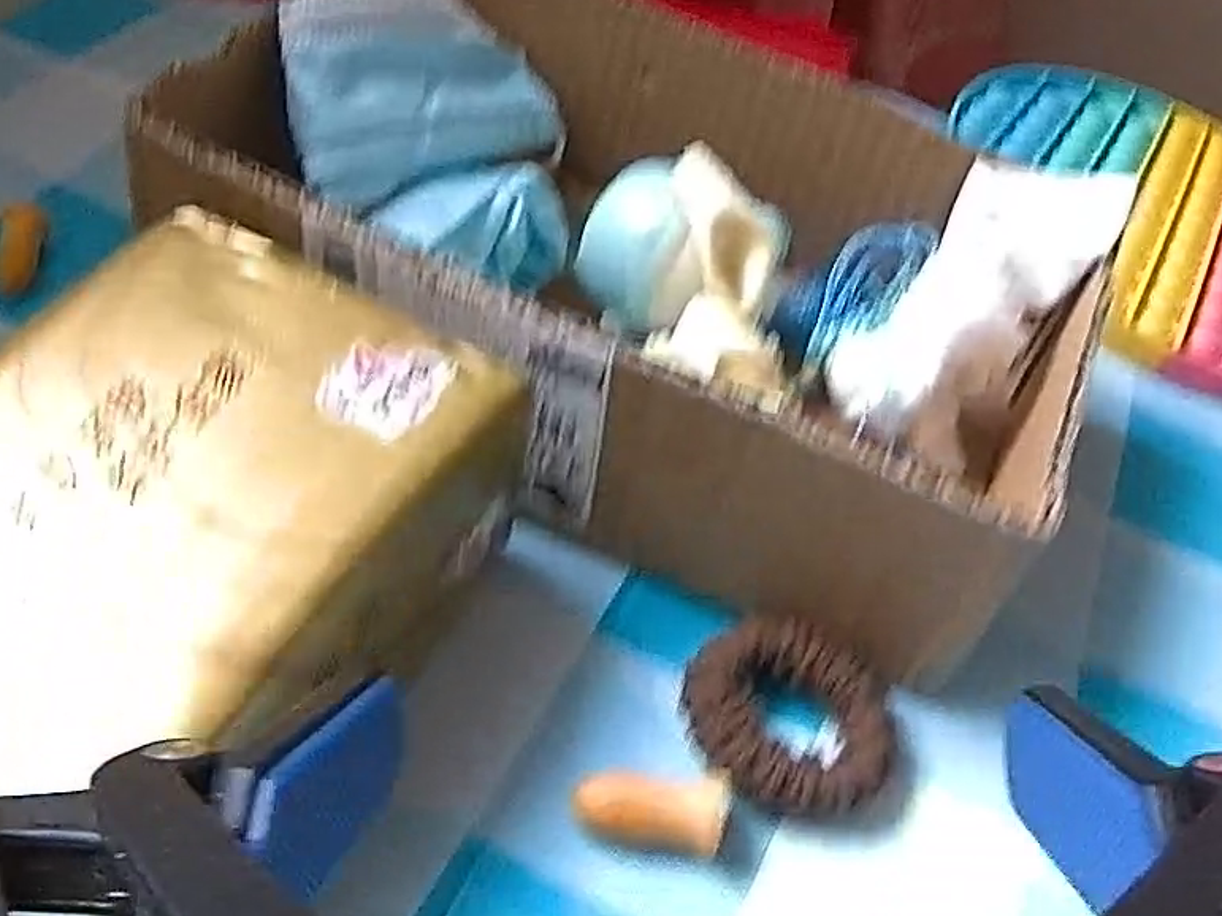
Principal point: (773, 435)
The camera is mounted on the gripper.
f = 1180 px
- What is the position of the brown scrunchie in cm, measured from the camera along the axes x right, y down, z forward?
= 0.8, 4.9, 24.8
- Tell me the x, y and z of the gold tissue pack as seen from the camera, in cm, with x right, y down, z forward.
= -8.5, 1.1, 19.0
